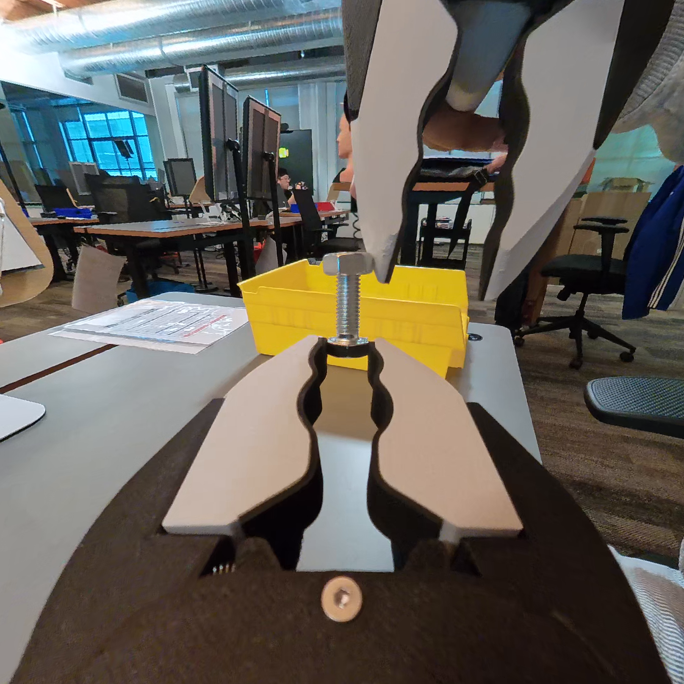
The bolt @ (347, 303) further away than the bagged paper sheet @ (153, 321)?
No.
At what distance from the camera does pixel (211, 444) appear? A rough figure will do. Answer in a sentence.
It's 8 cm away.
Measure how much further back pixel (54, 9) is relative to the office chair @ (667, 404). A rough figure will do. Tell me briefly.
Something like 483 cm.
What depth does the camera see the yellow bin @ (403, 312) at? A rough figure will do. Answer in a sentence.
I'd estimate 39 cm.
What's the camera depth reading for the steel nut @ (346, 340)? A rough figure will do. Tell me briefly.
Approximately 13 cm.
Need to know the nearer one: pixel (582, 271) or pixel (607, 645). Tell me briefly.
Looks like pixel (607, 645).
